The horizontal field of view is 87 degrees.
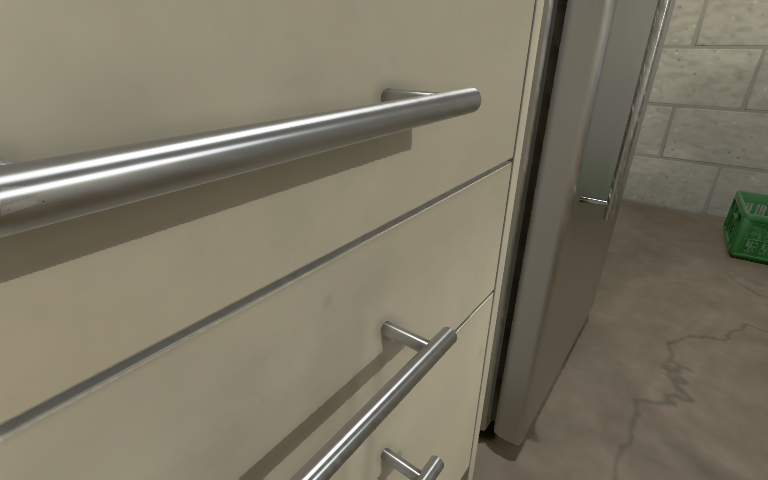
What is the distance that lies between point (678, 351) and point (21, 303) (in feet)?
4.10

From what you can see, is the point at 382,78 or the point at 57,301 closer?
the point at 57,301

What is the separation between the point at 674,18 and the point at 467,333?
191.9cm

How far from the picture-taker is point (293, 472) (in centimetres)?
23.3

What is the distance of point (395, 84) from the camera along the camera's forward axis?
213mm

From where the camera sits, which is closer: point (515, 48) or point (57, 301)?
point (57, 301)

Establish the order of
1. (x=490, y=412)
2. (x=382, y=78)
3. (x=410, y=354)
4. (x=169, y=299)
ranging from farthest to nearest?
(x=490, y=412) > (x=410, y=354) > (x=382, y=78) > (x=169, y=299)

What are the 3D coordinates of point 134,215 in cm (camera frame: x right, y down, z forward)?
(-7.7, -0.8, 12.7)

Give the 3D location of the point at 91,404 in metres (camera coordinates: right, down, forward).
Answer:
(-0.094, 0.053, 0.132)

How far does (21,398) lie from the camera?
0.12 m

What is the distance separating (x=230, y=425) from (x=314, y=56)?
0.538 feet

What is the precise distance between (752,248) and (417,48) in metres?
1.74

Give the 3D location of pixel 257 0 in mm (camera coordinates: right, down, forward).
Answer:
(-43, -82, 140)

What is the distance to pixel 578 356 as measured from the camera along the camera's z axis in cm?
99.4

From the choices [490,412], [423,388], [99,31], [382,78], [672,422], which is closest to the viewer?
[99,31]

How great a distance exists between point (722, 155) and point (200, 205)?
2.17m

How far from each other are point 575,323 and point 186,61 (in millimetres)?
932

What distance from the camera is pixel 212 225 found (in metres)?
0.15

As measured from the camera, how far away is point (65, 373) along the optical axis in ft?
0.40

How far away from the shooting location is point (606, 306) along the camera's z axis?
1.18 m

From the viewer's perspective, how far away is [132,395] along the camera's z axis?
0.14 m

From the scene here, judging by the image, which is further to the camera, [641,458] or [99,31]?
[641,458]

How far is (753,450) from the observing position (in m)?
0.77
